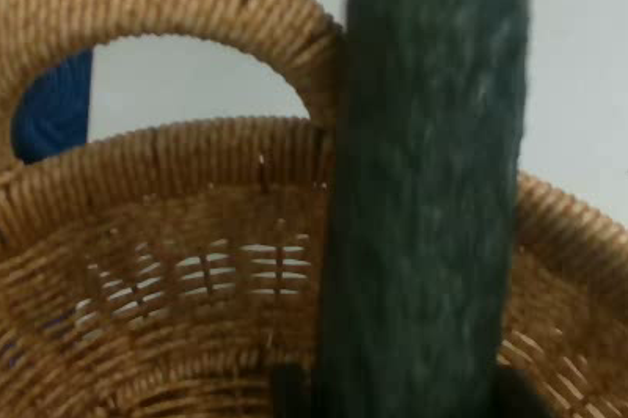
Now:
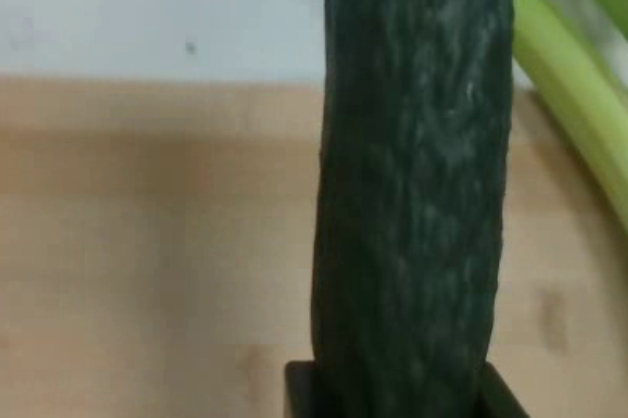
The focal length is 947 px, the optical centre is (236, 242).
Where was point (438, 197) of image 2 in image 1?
moved
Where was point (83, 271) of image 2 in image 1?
out of view
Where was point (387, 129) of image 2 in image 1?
moved
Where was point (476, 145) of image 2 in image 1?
moved
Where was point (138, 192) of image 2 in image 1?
out of view
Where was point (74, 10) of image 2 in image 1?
out of view
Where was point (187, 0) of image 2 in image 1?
out of view
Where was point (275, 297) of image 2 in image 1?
out of view
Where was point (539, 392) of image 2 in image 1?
out of view
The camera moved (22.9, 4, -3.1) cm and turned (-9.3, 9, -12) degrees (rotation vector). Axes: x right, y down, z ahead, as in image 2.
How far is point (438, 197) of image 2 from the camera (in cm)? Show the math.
Match in image 1: it moved, so can't triangulate
Estimated depth ≈ 14.6 cm
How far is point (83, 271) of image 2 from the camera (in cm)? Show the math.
Match in image 1: out of view, so can't triangulate
Estimated depth ≈ 32.2 cm
